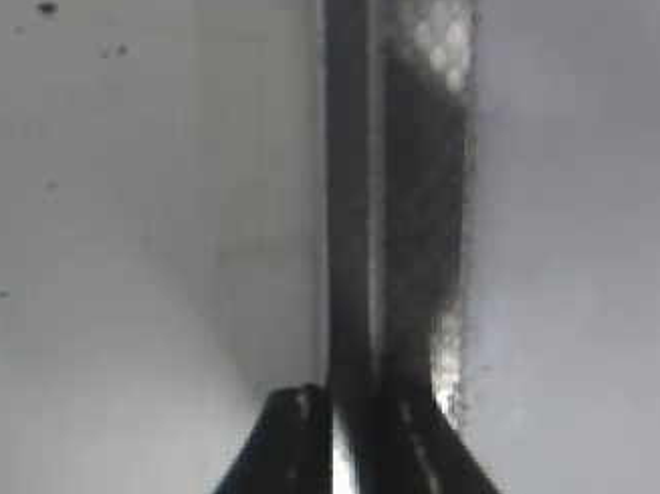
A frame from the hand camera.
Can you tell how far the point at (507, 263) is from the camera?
About 12.0 centimeters.

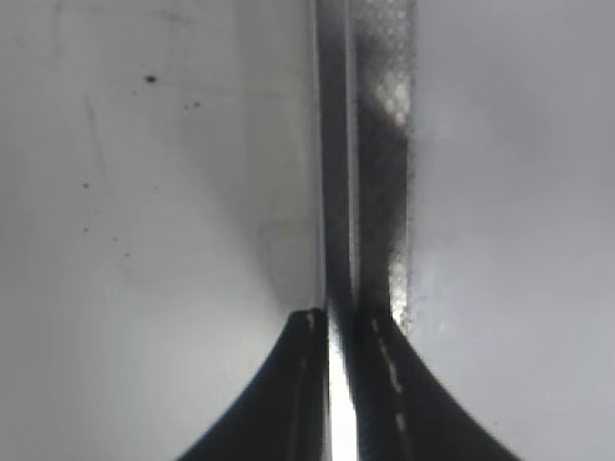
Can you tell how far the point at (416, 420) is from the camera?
About 8.2 centimeters.

